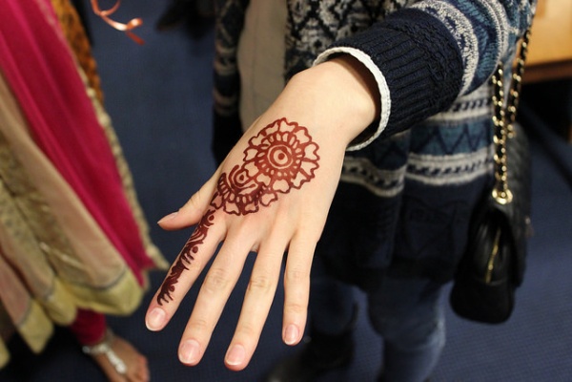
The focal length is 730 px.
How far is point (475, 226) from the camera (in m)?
0.724
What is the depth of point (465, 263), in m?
0.753
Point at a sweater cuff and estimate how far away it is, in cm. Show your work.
Position in the image: (411, 65)
Opposite edges: (387, 17), (435, 113)
Span in pixels = √((435 − 387)² + (113 − 17)²) = 107 px
Actual span ≈ 7.9 cm
Distance from the camera = focal length × actual span ÷ span in pixels = 730 × 7.9 ÷ 107 = 53.9 cm
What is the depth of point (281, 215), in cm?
52.0
